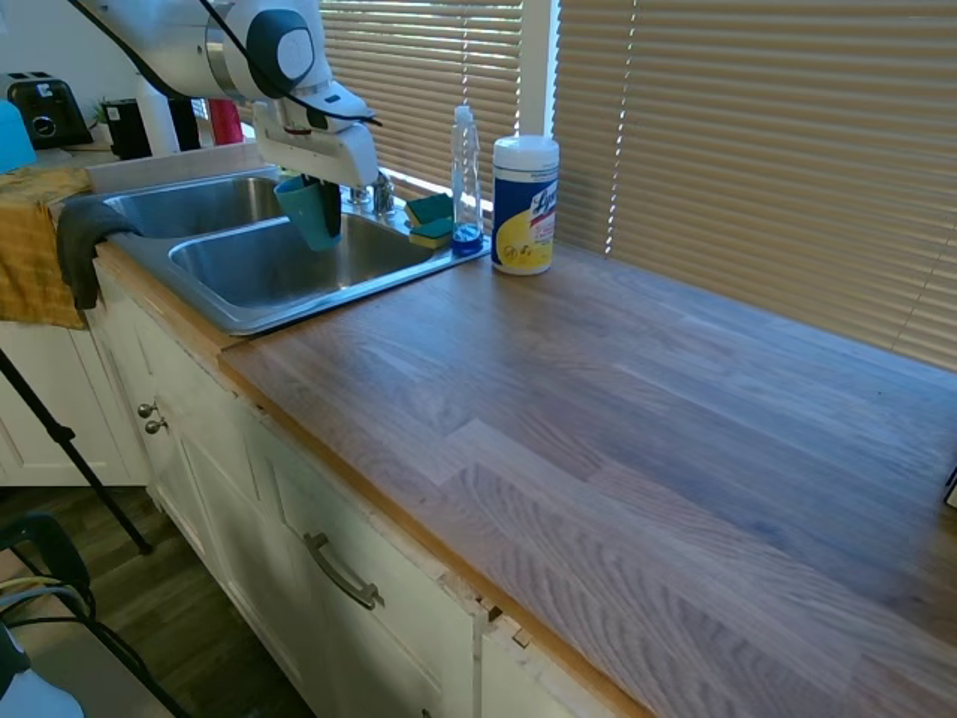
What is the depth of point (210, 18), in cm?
59.9
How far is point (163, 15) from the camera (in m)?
0.606
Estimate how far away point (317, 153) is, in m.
0.774
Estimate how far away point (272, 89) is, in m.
0.625
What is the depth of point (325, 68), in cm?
71.8
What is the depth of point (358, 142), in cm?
73.4
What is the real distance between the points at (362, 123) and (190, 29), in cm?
21.0
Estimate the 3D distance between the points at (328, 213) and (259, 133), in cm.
13.9
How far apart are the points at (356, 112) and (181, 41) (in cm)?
19.8
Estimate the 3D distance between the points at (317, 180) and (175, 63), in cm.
23.1
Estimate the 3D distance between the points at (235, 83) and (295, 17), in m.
0.096
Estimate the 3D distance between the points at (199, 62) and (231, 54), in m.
0.040
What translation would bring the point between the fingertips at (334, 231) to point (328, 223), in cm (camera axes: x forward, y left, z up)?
-2.1, 0.4, 0.6
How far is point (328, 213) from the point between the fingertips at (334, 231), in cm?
4.0
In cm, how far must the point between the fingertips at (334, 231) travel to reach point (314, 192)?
6.7
